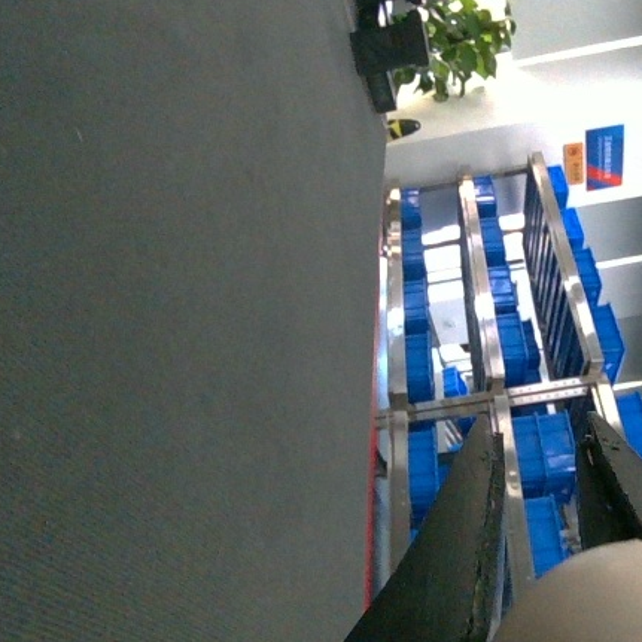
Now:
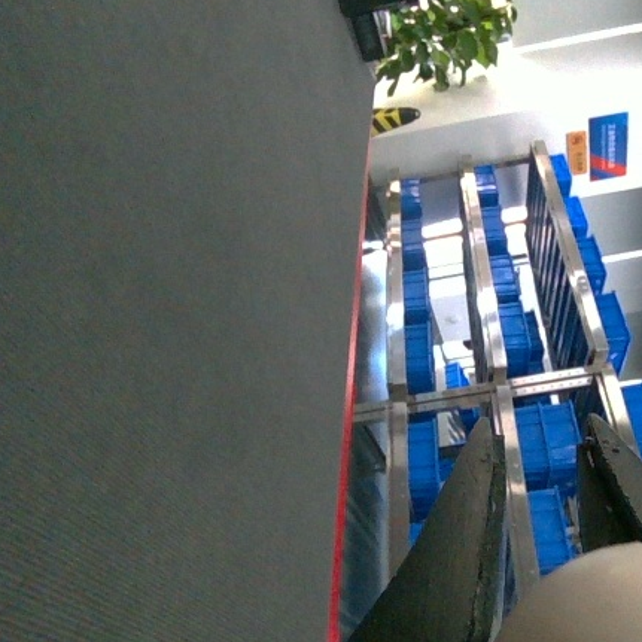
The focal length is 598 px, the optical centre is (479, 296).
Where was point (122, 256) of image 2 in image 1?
[221, 375]
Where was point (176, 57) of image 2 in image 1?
[246, 187]
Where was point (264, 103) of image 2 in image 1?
[303, 193]
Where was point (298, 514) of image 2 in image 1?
[338, 556]
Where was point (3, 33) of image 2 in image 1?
[151, 228]
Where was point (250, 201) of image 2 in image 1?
[297, 289]
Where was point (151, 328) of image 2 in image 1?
[240, 427]
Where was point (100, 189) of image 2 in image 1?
[206, 326]
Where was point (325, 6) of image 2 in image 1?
[345, 73]
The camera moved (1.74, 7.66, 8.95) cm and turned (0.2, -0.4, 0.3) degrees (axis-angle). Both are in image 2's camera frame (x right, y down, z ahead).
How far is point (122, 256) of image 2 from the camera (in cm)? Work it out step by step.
Match in image 1: (221, 375)
Lens distortion: small
Corrected for the turn = (221, 375) rotated by (-0.2, 0.4, -0.3) degrees = (226, 378)
Parallax in y = 378 − 256 = 122 px
Pixels from centre = 378 − 296 = 82 px
Depth = (focal length × move down − pixels from centre × move ahead) ÷ parallax = (598 × 7.66 − 82 × 8.95) ÷ 122 = (4580.68 − 733.9) ÷ 122 = 3846.78 ÷ 122 = 31.5 cm
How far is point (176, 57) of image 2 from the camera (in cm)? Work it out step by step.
Match in image 1: (246, 187)
Lens distortion: small
Corrected for the turn = (246, 187) rotated by (-0.2, 0.4, -0.3) degrees = (250, 191)
Parallax in y = 191 − 57 = 134 px
Pixels from centre = 191 − 296 = -105 px
Depth = (focal length × move down − pixels from centre × move ahead) ÷ parallax = (598 × 7.66 − (-105) × 8.95) ÷ 134 = (4580.68 − (-939.75)) ÷ 134 = 5520.43 ÷ 134 = 41.2 cm
